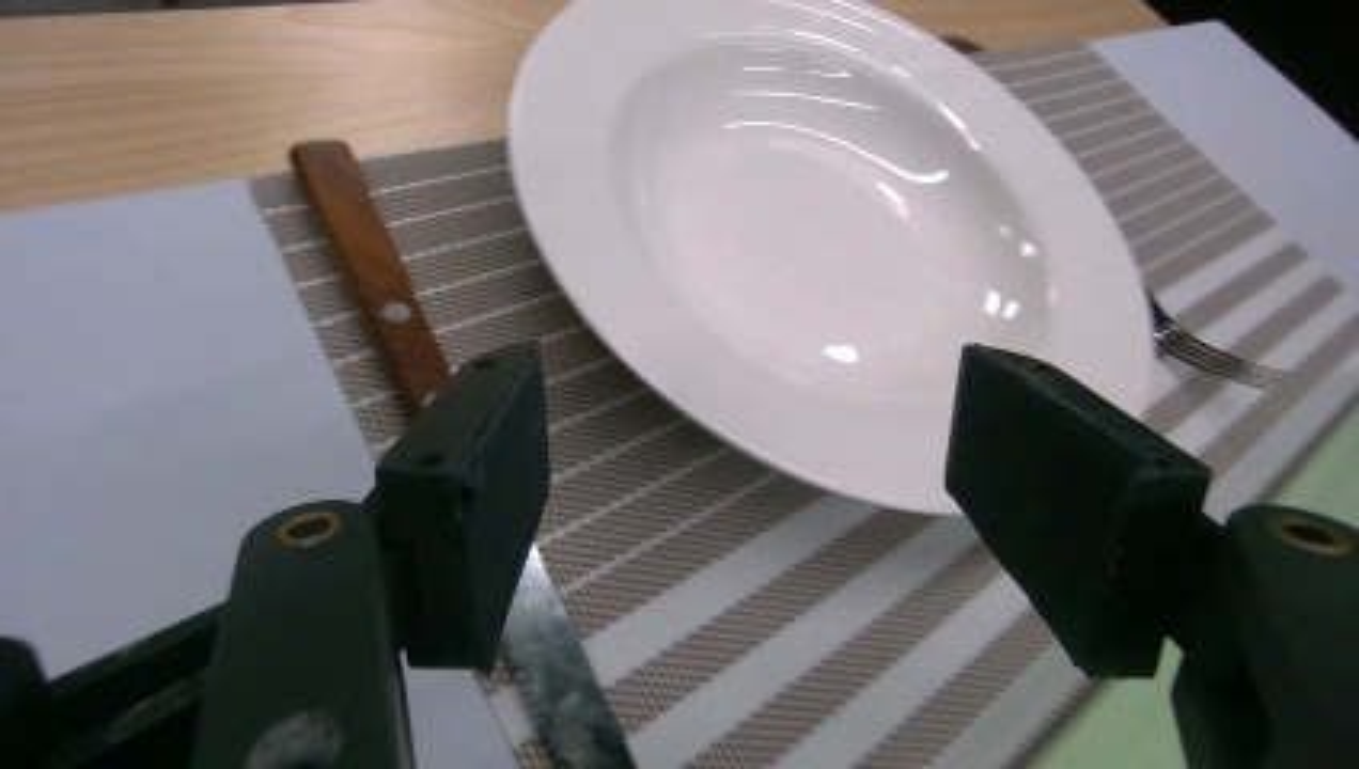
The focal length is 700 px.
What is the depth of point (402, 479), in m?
0.069
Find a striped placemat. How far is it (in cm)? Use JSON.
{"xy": [812, 632], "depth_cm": 17.8}
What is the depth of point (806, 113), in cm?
26.5
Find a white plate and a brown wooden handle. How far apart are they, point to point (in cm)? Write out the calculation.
White plate: pixel (812, 213), depth ≈ 24.7 cm
Brown wooden handle: pixel (328, 168), depth ≈ 19.1 cm
Gap across the image ≈ 14.4 cm
Depth gap = 24.7 − 19.1 = 5.6 cm
Distance = √(gap across the image² + depth gap²) = √(14.4² + 5.6²) = 15.5 cm
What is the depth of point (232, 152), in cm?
21.8
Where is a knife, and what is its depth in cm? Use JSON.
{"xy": [578, 728], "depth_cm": 15.0}
